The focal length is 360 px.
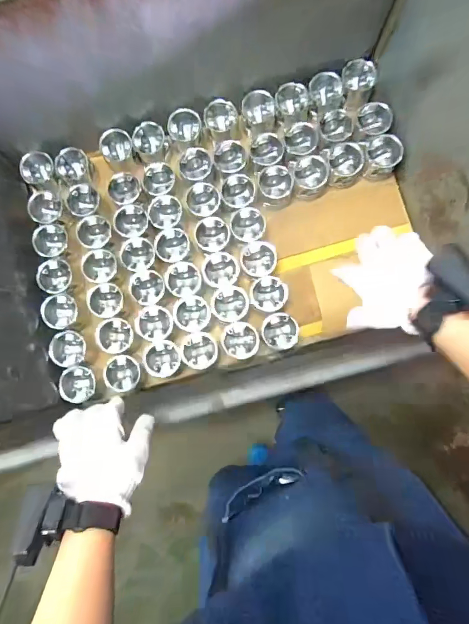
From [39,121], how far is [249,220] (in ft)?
2.38

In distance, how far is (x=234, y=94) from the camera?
1046mm

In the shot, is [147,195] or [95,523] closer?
[95,523]

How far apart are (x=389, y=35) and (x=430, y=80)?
0.18 meters

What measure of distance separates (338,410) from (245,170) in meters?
0.69

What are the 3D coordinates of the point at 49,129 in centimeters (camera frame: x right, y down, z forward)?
(-58.2, -57.4, 111.8)

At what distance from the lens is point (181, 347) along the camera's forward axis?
0.95 metres

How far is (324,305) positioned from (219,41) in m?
0.77

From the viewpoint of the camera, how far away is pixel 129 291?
957 millimetres

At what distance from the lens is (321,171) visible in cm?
97.5

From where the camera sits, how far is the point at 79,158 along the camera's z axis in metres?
0.99

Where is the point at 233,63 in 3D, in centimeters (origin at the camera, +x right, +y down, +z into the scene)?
(-0.3, -69.5, 99.5)

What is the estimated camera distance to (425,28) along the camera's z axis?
2.558 ft

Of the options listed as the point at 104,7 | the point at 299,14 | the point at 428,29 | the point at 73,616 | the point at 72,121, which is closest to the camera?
the point at 73,616

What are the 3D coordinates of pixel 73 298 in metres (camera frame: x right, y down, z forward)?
(-0.438, -0.036, 0.971)

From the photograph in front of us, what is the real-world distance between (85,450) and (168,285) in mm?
555

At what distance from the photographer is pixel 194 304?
0.96 meters

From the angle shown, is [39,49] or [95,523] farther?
[39,49]

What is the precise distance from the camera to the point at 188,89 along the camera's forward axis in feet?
3.29

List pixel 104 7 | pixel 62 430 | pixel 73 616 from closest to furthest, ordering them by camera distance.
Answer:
pixel 73 616 → pixel 62 430 → pixel 104 7

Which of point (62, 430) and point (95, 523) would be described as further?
point (62, 430)

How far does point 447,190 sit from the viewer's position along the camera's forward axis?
0.84 meters

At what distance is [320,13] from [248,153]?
384mm
